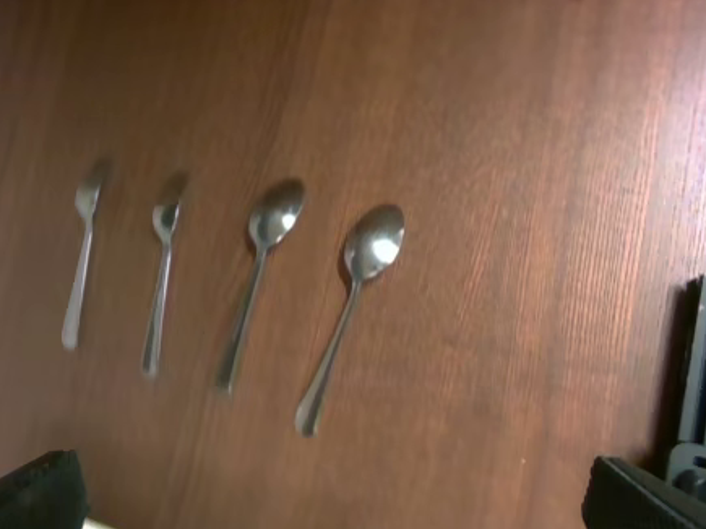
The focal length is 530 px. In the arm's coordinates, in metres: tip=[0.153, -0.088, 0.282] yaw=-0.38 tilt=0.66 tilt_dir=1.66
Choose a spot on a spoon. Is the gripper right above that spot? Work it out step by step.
Spoon: at (375, 237)
Spot straight below the gripper: (469, 398)
Offset right in the image ≈ -0.068 m
Offset up in the image ≈ 0.121 m
Image right, in the arm's axes = (cos(yaw), sin(yaw)) = (cos(-0.38), sin(-0.38)) = (0.929, -0.371)
Image up, in the arm's axes = (-sin(yaw), cos(yaw)) = (0.371, 0.929)
Move = offset right · image right + offset up · image up = -0.068 · (0.929, -0.371) + 0.121 · (0.371, 0.929) = (-0.018, 0.138) m
Target = tip + move = (0.153, -0.088) + (-0.018, 0.138) = (0.135, 0.050) m
Distance to move = √((-0.018)² + 0.138²) = 0.139 m
Lined up (within 0.02 m)? 0.139 ≥ 0.02, so no
